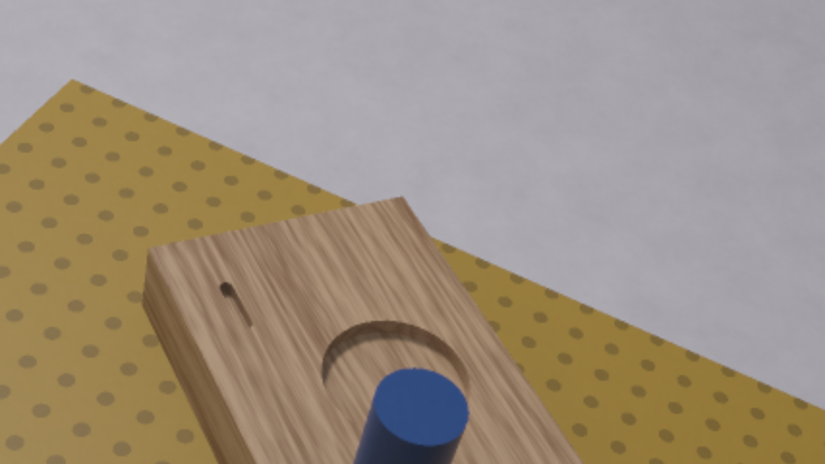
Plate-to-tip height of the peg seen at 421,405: 2.6 inches
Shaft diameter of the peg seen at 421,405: 1.1 inches
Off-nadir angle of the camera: 47°
